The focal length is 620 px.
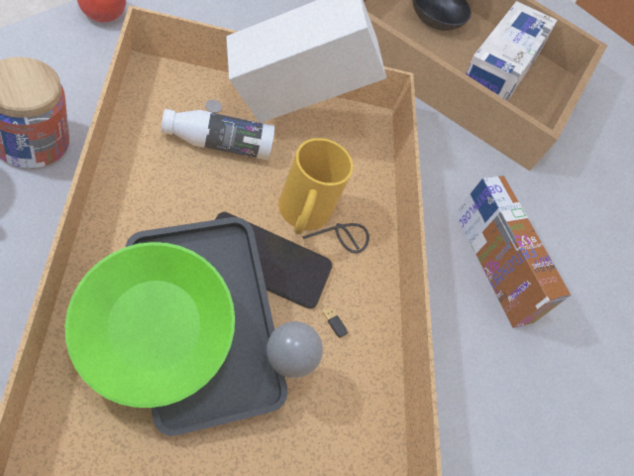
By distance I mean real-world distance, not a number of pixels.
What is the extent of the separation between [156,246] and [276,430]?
227 mm

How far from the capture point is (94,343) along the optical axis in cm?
59.4

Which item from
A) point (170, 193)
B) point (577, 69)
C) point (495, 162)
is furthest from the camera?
point (577, 69)

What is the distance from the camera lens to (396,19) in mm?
1069

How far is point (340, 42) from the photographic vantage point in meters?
0.703

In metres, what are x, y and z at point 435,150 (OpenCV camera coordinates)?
(0.178, -0.132, 0.927)

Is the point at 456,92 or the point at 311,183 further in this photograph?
the point at 456,92

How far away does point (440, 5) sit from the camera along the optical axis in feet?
3.651

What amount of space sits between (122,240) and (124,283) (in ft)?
0.346

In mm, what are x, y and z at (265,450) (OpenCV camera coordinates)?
(-52, 216, 626)

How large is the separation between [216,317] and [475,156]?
0.519m

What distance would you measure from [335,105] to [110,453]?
566 millimetres

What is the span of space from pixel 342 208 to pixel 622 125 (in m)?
0.592

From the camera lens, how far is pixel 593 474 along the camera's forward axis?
2.335ft

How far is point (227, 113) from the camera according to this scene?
2.796 ft

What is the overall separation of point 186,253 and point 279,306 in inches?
5.79

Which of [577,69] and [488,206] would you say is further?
[577,69]

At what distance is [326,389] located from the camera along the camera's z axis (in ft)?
2.223

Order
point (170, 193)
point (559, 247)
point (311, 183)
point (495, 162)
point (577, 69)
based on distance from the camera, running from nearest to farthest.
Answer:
1. point (311, 183)
2. point (170, 193)
3. point (559, 247)
4. point (495, 162)
5. point (577, 69)

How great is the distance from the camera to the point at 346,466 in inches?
25.15

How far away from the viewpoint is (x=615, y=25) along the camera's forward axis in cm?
150.5

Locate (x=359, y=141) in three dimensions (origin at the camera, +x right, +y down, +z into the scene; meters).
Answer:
(0.061, -0.140, 0.890)
